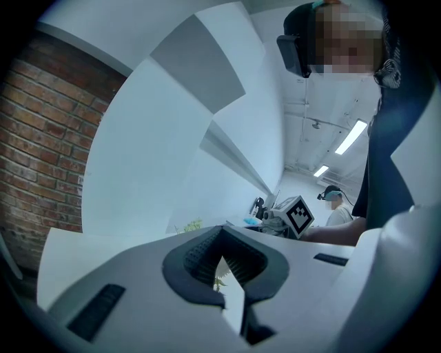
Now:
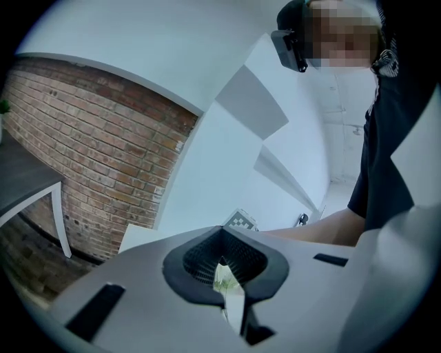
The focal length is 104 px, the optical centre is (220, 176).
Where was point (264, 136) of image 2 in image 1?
[215, 110]
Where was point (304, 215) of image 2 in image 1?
[259, 199]
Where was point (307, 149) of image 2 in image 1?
[264, 135]
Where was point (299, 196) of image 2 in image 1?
[254, 181]
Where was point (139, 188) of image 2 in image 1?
[61, 179]
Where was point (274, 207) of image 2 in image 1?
[229, 192]
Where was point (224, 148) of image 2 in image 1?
[155, 118]
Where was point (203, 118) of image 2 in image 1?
[131, 78]
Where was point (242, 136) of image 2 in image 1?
[184, 104]
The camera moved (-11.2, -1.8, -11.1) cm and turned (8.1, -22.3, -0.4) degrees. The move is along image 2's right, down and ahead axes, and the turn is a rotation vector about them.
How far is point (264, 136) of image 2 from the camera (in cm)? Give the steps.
Match in image 1: (215, 110)
Lens distortion: too large to triangulate
Estimated depth ≈ 59.6 cm
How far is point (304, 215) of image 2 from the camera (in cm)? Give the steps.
Match in image 1: (259, 199)
Lens distortion: too large to triangulate
Estimated depth ≈ 211.7 cm
